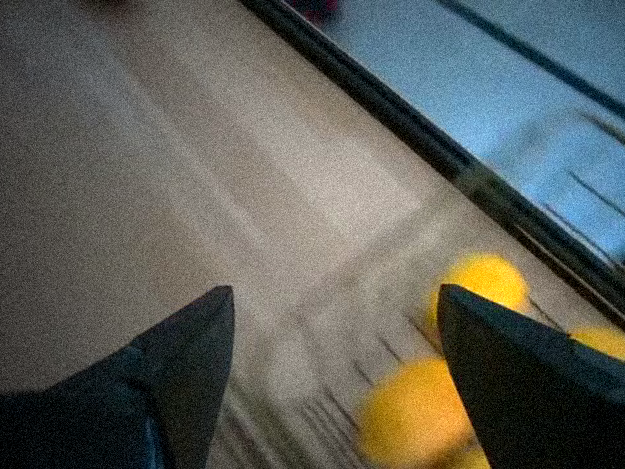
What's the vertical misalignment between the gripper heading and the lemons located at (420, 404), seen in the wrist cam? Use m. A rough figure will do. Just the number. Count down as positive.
0.12
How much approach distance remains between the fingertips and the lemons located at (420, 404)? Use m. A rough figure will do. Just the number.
0.09
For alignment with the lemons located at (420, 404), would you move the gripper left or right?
right
